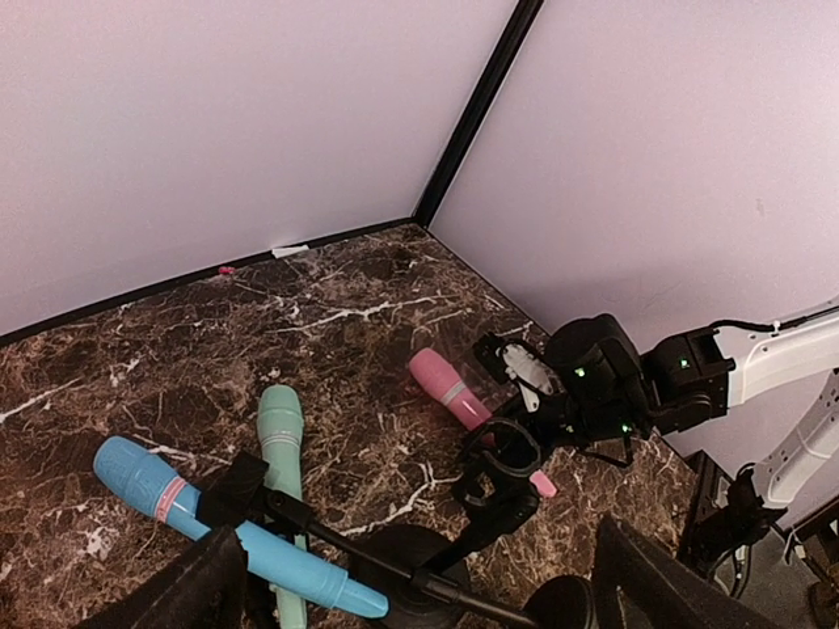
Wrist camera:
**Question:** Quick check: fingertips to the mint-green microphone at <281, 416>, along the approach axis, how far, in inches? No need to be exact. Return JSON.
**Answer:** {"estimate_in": 10}

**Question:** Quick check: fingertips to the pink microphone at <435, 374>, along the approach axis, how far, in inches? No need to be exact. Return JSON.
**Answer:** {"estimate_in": 15}

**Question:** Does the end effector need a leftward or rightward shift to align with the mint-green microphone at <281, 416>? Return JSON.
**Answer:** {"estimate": "left"}

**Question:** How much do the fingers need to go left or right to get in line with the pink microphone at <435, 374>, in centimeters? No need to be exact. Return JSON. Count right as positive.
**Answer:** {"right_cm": 3}

